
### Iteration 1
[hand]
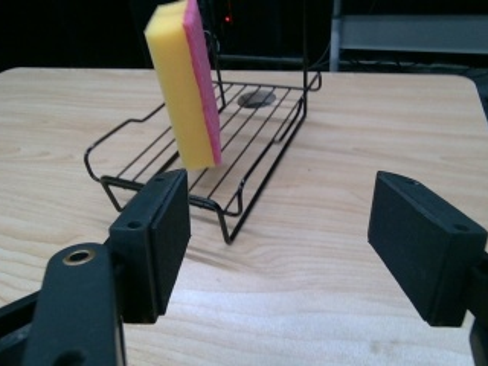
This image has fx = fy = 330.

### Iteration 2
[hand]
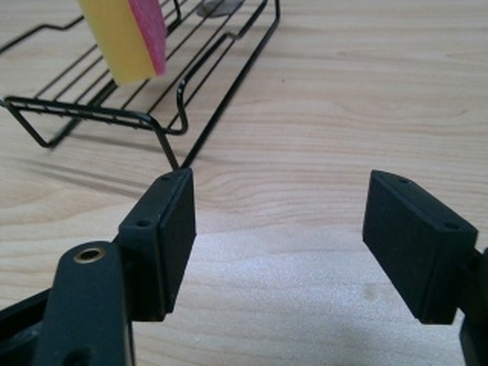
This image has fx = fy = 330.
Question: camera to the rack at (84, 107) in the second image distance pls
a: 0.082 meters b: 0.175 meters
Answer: b

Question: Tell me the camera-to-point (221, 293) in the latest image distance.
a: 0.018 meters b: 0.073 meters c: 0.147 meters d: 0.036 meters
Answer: c

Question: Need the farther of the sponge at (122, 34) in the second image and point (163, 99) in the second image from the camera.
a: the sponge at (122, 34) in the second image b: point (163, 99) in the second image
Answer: b

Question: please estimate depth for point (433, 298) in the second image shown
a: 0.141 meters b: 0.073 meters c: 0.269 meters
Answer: b

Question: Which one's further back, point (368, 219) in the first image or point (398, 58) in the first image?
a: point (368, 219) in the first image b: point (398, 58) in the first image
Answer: b

